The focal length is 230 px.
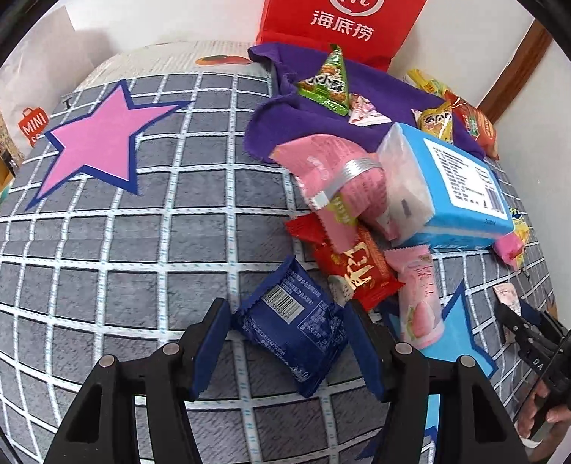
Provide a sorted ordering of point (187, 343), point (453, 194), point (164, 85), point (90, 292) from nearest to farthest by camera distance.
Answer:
point (187, 343) < point (90, 292) < point (453, 194) < point (164, 85)

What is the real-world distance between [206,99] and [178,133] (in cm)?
5.8

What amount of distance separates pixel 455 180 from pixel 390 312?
11.0cm

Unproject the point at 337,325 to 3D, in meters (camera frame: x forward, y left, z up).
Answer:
(0.113, -0.027, -0.049)

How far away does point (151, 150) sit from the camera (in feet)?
0.519

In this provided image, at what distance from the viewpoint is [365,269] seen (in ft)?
0.427

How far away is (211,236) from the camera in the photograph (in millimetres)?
137

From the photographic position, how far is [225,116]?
192 millimetres

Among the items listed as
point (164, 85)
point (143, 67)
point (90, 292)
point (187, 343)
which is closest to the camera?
point (187, 343)

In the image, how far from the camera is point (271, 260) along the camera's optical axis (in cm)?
13.9

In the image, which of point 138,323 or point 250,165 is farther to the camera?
point 250,165

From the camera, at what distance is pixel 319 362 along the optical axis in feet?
0.343

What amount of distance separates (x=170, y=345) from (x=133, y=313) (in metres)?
0.055

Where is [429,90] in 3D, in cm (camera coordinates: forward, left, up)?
(33.9, -28.7, 29.1)

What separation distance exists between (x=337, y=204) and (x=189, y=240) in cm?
8.8

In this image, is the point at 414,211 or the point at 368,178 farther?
the point at 414,211

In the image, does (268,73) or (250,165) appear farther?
(268,73)

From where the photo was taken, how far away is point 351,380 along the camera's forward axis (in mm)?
109

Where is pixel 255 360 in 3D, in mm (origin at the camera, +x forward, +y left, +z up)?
(109, 16, -68)

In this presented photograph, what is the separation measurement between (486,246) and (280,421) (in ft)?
0.873

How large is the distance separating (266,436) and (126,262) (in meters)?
0.126

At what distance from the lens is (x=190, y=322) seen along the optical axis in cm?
11.1

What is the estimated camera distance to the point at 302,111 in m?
0.160
